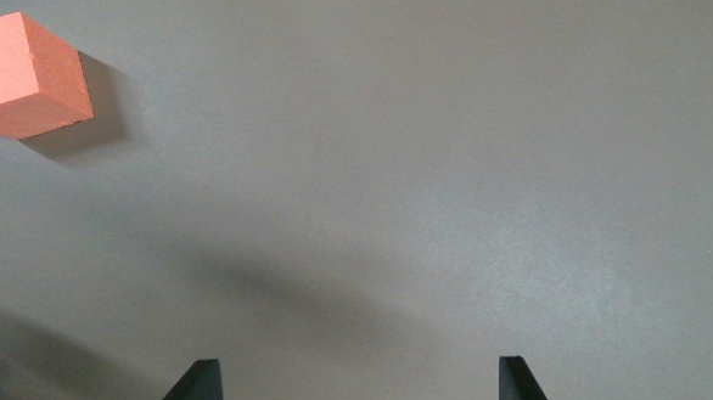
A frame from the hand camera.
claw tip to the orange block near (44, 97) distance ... 30.0 cm
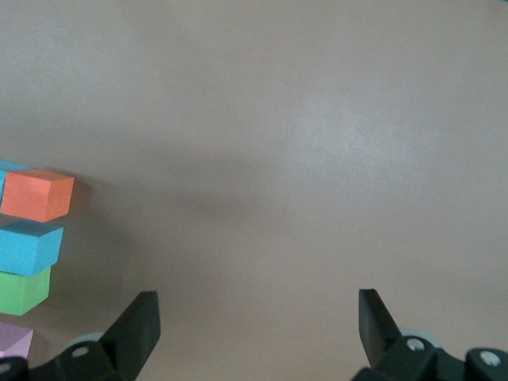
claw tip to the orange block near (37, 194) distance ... 44.4 cm
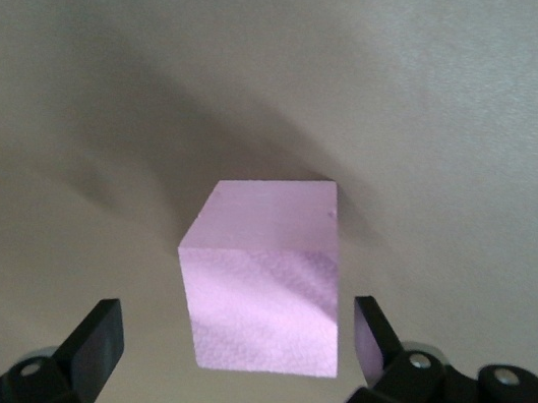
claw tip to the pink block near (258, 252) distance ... 3.7 cm
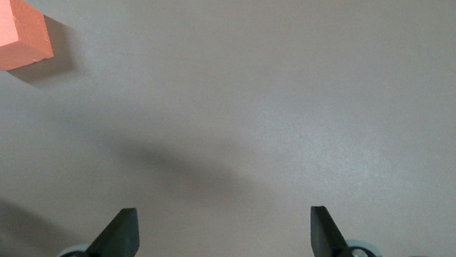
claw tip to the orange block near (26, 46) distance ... 30.6 cm
